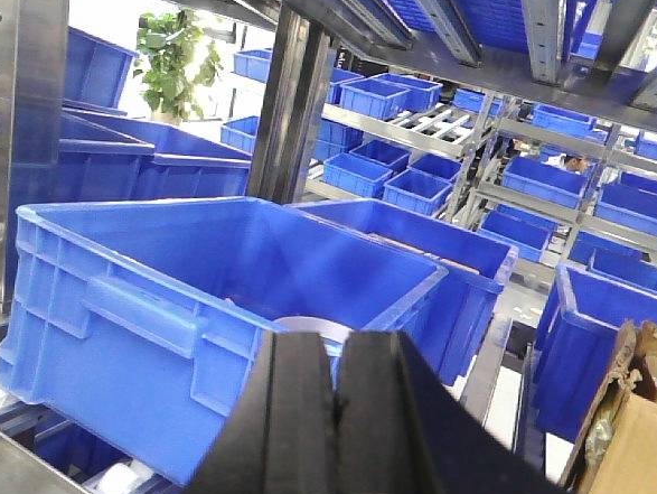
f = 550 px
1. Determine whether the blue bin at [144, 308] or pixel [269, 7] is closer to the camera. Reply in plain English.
Between the blue bin at [144, 308] and pixel [269, 7], the lens is nearest to the blue bin at [144, 308].
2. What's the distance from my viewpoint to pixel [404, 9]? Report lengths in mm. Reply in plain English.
The range from the camera to pixel [404, 9] is 915 millimeters.
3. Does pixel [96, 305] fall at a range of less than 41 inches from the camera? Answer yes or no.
Yes
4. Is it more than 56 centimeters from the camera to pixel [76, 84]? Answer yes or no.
Yes
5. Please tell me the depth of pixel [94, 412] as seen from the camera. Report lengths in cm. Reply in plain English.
The camera sees pixel [94, 412] at a depth of 47.2 centimeters.
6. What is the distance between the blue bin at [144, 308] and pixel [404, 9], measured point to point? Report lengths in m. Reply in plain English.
The direct distance between the blue bin at [144, 308] and pixel [404, 9] works out to 0.719 meters.
